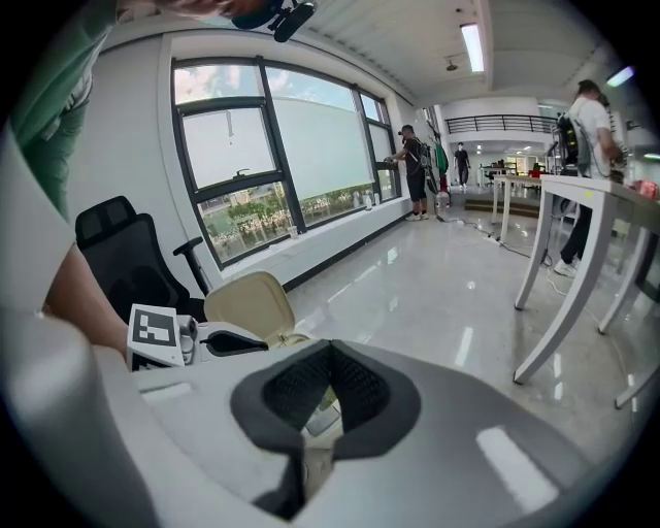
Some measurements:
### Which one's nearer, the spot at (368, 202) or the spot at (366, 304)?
the spot at (366, 304)

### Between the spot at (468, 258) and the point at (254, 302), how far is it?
about 1.71 m

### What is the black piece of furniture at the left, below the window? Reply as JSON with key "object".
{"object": "office chair"}

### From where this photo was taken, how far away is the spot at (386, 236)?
about 2.16 m

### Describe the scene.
This is a fisheye view of a bright indoor room with a shiny pale floor, large dark-framed windows on the left and white tables on the right. Several people are standing in the room, some wearing backpacks. A gripper with dark, textured fingers fills the bottom of the view.

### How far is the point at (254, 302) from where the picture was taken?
about 0.33 m

